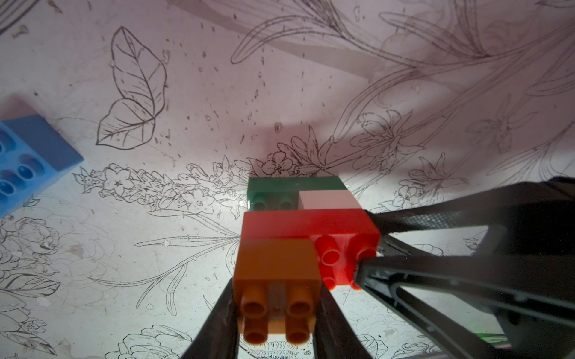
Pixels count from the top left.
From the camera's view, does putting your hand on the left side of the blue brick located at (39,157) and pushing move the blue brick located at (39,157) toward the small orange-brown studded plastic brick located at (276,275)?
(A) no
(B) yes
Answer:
(B)
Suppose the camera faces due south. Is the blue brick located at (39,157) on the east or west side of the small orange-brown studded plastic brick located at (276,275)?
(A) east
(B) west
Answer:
(A)
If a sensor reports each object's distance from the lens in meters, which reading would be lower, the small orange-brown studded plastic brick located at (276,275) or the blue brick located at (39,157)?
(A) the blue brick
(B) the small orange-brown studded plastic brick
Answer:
(B)
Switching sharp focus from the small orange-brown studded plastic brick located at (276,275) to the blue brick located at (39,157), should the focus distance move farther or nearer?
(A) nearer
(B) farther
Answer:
(B)
